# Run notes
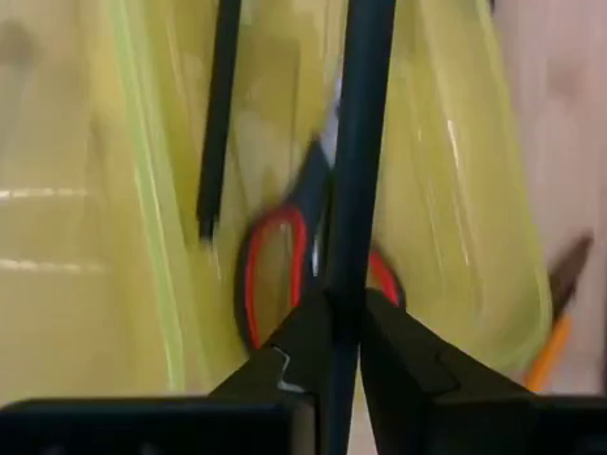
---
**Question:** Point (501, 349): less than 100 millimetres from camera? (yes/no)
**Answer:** no

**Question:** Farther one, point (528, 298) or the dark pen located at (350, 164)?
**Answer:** point (528, 298)

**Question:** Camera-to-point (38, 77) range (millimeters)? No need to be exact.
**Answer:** 178 millimetres

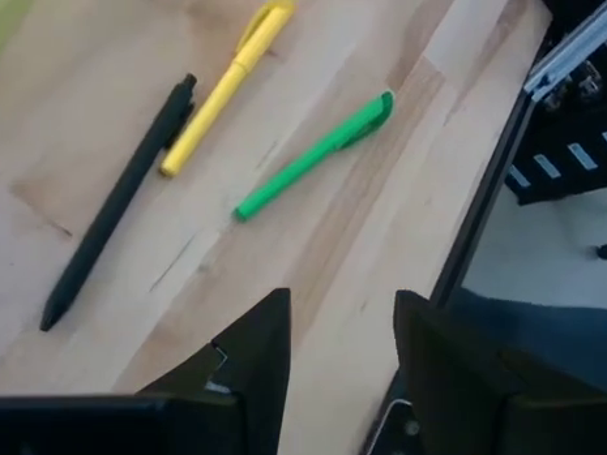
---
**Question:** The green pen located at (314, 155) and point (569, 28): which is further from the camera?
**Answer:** point (569, 28)

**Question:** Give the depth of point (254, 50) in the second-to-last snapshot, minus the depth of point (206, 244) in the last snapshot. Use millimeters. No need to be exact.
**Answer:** -33 millimetres

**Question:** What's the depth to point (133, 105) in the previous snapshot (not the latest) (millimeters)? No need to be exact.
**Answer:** 183 millimetres

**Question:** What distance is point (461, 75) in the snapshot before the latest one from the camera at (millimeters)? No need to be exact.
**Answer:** 214 millimetres

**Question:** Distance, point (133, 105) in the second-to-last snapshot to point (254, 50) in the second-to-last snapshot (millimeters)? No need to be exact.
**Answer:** 59 millimetres

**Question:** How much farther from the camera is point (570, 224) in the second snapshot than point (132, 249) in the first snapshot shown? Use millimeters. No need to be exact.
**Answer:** 1594 millimetres

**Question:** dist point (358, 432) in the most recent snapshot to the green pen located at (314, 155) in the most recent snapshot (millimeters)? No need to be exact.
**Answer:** 169 millimetres

